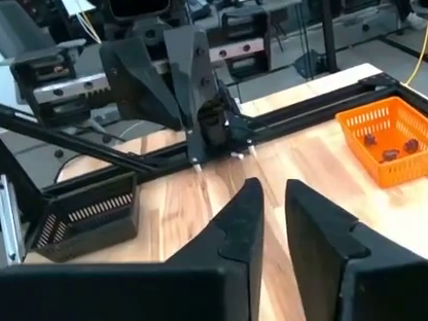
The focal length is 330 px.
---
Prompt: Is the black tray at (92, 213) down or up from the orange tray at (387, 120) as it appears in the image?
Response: down

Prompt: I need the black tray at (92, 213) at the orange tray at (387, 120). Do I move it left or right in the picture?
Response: right

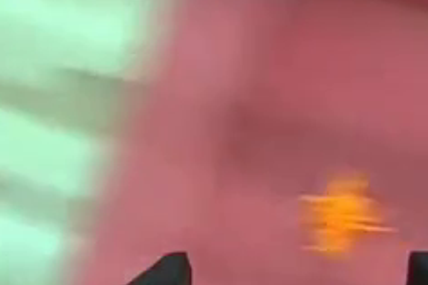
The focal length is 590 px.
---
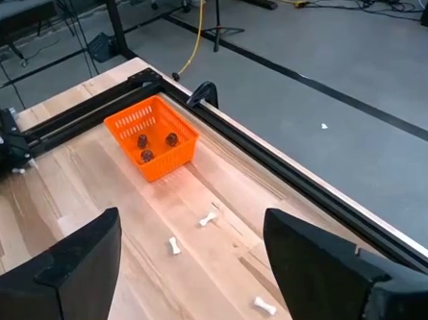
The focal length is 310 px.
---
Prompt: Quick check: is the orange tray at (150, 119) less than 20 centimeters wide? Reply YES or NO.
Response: YES

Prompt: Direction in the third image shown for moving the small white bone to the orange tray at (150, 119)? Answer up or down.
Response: up

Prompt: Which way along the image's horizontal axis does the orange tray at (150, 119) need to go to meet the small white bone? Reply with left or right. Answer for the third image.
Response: right

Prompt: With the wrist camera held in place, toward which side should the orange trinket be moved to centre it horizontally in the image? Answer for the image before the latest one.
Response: left

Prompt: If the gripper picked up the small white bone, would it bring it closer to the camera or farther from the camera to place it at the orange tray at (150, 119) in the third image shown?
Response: farther

